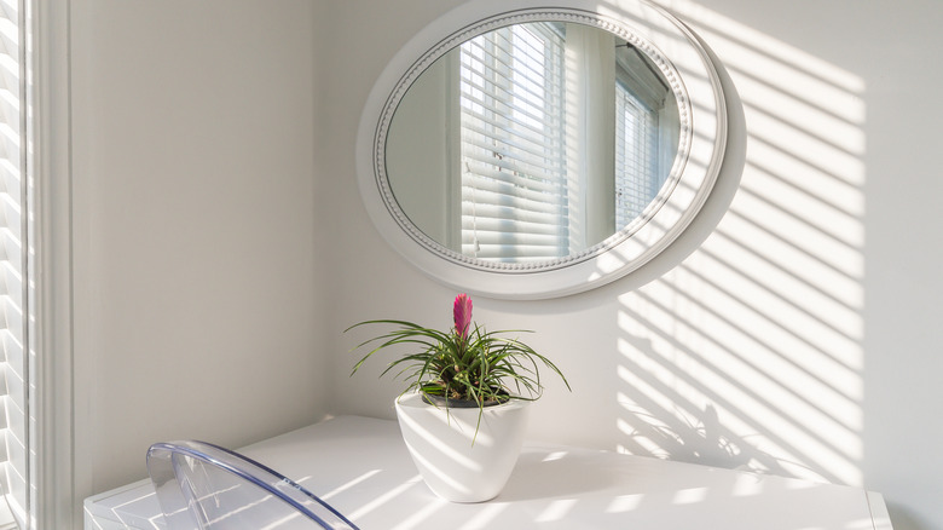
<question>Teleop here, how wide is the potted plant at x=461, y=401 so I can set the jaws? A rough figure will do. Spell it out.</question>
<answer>ten inches</answer>
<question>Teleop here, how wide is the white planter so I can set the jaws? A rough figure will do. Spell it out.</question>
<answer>five inches</answer>
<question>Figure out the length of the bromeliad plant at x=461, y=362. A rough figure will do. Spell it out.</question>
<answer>eleven inches</answer>
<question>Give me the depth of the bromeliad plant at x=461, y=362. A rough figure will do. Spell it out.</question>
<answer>forty-one inches</answer>
